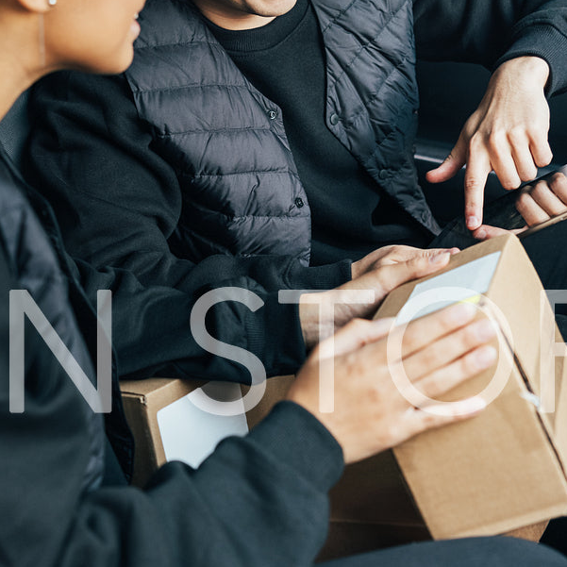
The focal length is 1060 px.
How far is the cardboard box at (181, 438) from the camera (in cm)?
126.1
